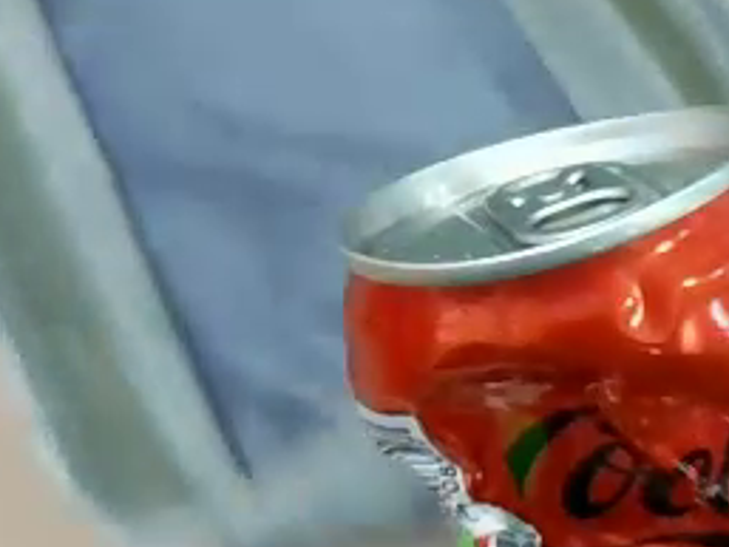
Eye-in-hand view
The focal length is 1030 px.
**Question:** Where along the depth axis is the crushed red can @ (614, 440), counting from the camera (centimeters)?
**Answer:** 11 cm

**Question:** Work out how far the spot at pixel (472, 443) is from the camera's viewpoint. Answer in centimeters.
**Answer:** 11 cm

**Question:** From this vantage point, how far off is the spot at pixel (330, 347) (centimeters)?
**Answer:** 35 cm

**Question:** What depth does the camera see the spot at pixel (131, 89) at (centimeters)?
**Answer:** 39 cm

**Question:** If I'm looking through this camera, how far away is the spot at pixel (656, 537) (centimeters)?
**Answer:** 11 cm

